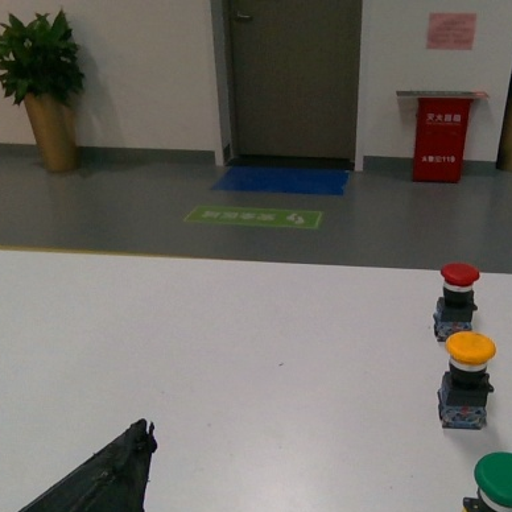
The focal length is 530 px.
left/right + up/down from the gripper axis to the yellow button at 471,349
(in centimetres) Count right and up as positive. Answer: (10.6, -14.5)
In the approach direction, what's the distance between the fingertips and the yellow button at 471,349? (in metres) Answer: 0.258
